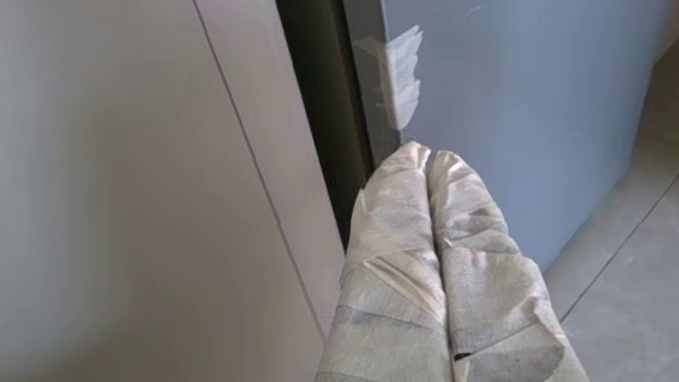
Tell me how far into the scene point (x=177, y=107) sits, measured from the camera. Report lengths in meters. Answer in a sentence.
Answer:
Point (x=177, y=107) has a depth from the camera of 0.508 meters.
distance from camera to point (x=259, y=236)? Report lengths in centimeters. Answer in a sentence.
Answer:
In this image, the depth of point (x=259, y=236) is roughly 64.8 centimeters.
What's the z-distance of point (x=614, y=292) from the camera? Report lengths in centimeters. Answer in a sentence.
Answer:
Measured from the camera, point (x=614, y=292) is 110.1 centimeters away.
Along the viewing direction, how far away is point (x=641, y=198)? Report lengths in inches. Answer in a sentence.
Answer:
The z-distance from the camera to point (x=641, y=198) is 47.8 inches.
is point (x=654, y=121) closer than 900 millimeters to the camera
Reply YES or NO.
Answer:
NO
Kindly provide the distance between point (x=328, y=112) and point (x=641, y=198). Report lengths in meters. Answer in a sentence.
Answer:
Measured in 3D, the distance from point (x=328, y=112) to point (x=641, y=198) is 0.837 meters.
